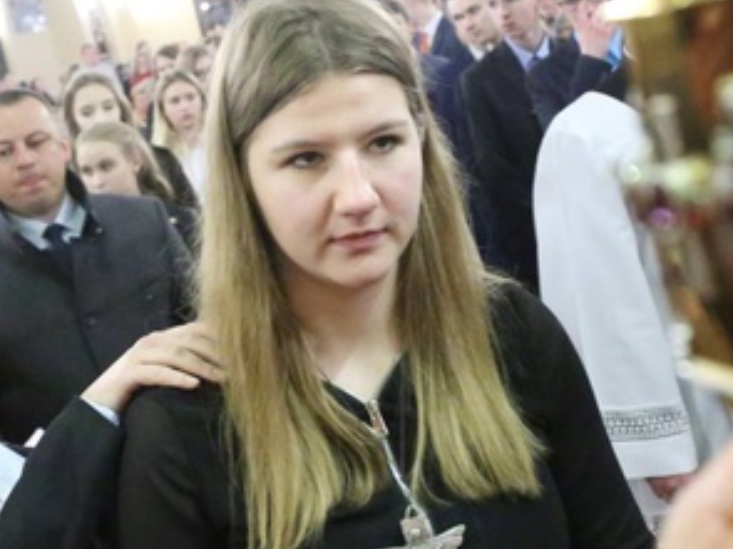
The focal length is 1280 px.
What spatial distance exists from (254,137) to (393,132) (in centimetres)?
20

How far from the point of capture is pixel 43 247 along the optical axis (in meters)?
3.35

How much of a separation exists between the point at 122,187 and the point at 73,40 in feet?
50.6

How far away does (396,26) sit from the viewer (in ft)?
6.68

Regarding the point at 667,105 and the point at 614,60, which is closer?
the point at 667,105

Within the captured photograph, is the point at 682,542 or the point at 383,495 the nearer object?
the point at 682,542

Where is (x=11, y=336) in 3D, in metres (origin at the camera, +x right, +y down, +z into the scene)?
(-0.91, 0.16, 3.22)

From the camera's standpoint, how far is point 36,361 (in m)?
3.20

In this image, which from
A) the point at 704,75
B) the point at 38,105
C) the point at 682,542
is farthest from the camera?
the point at 38,105

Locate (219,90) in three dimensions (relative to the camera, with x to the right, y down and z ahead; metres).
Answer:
(-0.22, -0.28, 1.89)

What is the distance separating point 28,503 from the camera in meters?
1.79

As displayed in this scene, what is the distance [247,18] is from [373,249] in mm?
413

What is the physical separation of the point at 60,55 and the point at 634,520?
1784 cm

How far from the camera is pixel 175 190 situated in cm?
497

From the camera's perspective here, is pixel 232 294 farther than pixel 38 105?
No

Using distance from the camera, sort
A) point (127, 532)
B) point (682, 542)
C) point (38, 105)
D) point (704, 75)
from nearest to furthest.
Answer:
point (704, 75), point (682, 542), point (127, 532), point (38, 105)

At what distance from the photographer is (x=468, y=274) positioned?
1.89 meters

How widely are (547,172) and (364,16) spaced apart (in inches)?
54.4

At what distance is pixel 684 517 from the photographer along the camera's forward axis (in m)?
0.65

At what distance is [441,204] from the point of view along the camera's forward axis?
76.6 inches

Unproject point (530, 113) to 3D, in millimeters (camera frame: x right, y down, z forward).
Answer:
(627, -626, 4985)

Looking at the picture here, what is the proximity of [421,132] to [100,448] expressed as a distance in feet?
2.22

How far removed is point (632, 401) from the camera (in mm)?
2991
